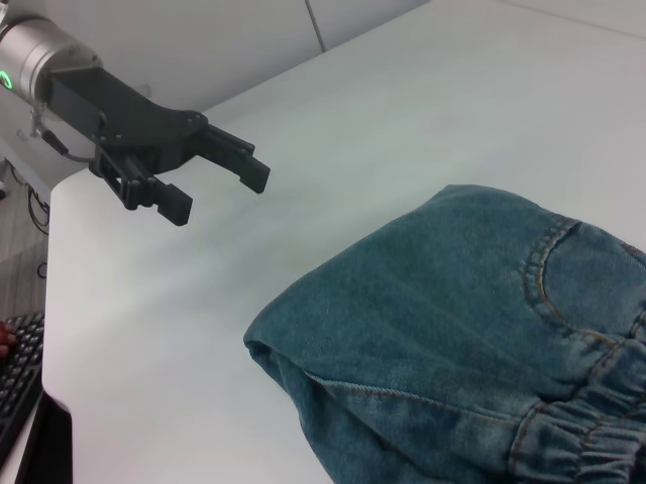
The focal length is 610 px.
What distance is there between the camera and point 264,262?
19.48 inches

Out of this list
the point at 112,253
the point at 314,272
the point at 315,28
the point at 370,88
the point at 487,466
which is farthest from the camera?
the point at 315,28

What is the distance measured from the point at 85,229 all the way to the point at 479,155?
420 mm

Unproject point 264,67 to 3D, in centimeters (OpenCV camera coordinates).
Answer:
(-8.7, -23.9, 83.0)

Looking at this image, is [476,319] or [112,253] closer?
[476,319]

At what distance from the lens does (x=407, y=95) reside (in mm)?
647

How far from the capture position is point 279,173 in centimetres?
60.9

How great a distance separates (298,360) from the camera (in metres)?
0.388

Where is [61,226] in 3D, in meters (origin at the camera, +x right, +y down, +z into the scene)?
(-0.299, -0.019, 0.686)

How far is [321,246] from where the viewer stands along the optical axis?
1.591 ft

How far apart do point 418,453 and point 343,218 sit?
0.774 feet

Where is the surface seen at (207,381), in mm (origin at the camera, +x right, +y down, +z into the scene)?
(-82, 92, 410)

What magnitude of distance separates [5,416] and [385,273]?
19.66 inches

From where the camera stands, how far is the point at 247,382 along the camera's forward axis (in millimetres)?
396

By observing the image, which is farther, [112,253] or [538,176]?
[112,253]

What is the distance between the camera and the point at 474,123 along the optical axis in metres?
0.553

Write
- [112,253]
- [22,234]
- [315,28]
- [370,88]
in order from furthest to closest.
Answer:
[22,234], [315,28], [370,88], [112,253]

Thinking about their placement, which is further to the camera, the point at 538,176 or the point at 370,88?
the point at 370,88

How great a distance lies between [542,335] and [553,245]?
8.2cm

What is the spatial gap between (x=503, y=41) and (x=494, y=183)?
0.268 meters

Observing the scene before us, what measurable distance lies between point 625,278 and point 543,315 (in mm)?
55

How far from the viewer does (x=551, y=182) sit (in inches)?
17.63

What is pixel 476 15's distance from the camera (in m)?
0.753
